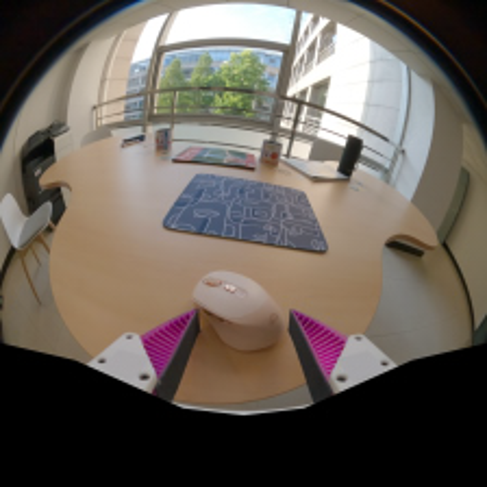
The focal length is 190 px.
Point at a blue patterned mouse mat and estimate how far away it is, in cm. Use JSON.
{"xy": [244, 211], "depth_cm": 37.3}
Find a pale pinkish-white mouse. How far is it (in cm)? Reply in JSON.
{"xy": [240, 307], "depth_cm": 17.8}
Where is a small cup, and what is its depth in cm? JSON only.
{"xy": [270, 151], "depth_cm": 60.5}
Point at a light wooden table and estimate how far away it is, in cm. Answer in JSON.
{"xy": [109, 251], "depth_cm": 24.6}
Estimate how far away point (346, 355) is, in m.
0.078
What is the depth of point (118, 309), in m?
0.183
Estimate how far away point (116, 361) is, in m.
0.064
